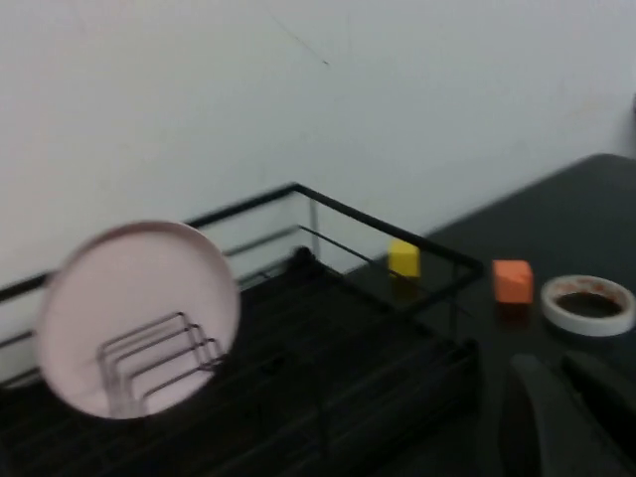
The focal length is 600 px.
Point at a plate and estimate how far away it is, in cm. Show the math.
Position in the image: (144, 273)
Opposite edges: (60, 397), (213, 244)
Span in the image = sqrt((213 - 60)**2 + (397 - 244)**2) = 216 px
Actual span ~ 19.9 cm
Depth = focal length * actual span / span in the image = 600 * 19.9 / 216 = 55.3 cm
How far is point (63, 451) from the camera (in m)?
0.575
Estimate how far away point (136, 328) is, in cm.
60.4
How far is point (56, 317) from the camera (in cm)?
54.9
